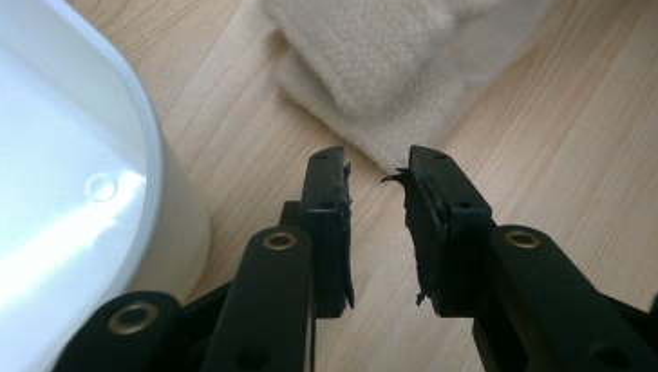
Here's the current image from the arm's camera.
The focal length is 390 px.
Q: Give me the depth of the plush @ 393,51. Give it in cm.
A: about 15.9 cm
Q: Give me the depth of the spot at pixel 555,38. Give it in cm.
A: about 20.2 cm
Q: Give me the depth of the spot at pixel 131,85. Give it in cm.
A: about 7.2 cm
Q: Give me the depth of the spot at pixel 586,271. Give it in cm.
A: about 17.5 cm
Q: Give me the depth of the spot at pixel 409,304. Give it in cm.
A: about 16.3 cm
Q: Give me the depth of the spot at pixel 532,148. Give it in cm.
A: about 18.6 cm
